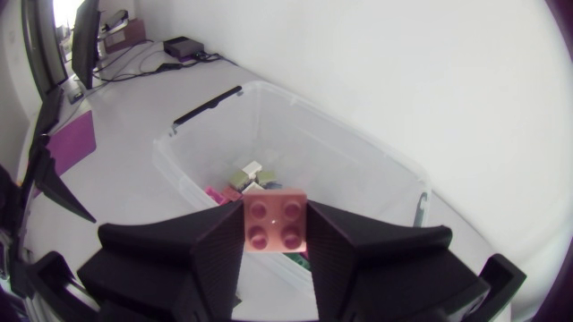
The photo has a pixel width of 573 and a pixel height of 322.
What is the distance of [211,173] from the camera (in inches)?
11.75

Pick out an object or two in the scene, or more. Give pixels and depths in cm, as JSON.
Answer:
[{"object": "pink brick", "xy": [275, 226], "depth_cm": 9.6}]

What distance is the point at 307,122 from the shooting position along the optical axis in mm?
272

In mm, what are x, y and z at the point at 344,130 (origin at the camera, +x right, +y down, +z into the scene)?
(83, -26, 246)

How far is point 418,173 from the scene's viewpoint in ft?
0.68

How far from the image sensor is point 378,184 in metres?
0.25

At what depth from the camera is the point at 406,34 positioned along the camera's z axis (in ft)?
1.01

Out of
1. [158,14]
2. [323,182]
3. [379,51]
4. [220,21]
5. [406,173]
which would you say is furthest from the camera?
[158,14]

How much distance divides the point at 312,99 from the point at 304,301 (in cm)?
51.4

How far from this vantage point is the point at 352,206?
0.993ft

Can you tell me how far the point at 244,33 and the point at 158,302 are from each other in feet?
2.46

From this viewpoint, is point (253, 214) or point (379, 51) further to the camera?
point (379, 51)

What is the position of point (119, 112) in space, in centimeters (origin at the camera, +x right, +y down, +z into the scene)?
(-48.8, -11.9, 47.9)

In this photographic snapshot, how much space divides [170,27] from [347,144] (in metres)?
1.34

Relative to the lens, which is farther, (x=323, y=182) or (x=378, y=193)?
(x=323, y=182)

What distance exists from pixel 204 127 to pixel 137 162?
10.17 inches

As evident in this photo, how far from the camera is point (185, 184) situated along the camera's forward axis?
163mm

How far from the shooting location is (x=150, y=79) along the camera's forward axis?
62.0cm
